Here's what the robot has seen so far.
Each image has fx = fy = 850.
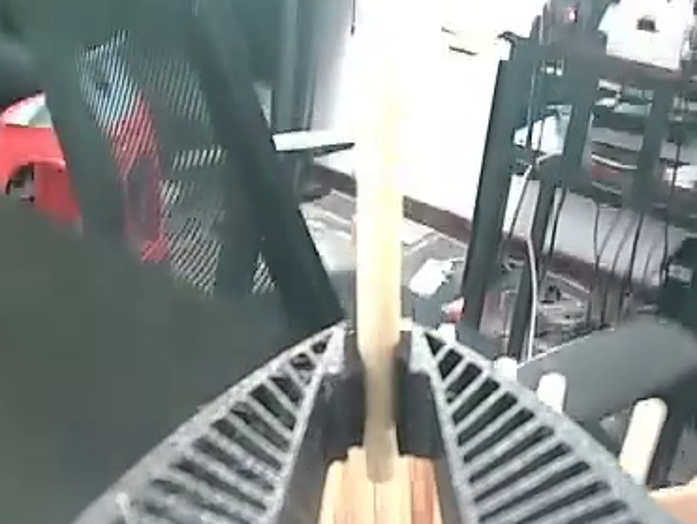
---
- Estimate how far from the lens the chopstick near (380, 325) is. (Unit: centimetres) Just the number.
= 12.9
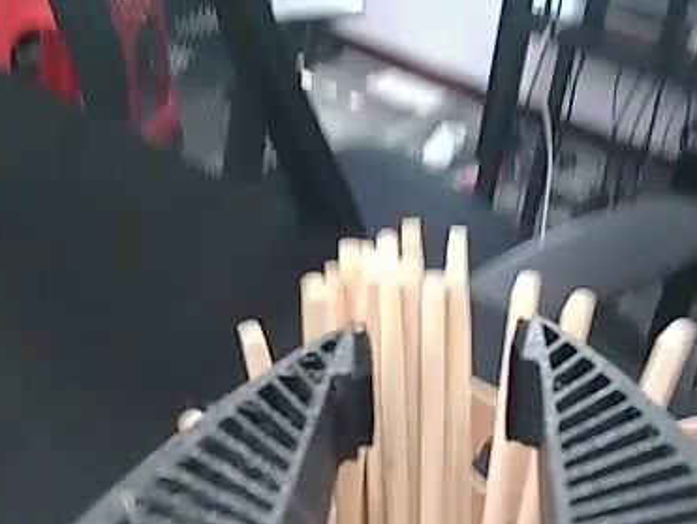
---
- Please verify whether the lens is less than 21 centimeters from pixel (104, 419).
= No
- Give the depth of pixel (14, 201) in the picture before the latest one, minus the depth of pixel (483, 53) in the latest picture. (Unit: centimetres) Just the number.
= -143.6
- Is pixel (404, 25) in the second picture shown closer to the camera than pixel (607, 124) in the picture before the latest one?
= No
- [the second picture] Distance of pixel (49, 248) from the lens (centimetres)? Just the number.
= 49.5
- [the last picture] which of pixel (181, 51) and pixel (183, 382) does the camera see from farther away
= pixel (181, 51)
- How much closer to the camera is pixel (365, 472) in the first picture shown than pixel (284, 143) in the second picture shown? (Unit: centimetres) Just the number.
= 35.5
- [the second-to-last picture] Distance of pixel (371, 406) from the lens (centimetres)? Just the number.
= 13.3
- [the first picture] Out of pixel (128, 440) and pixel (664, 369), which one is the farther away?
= pixel (664, 369)
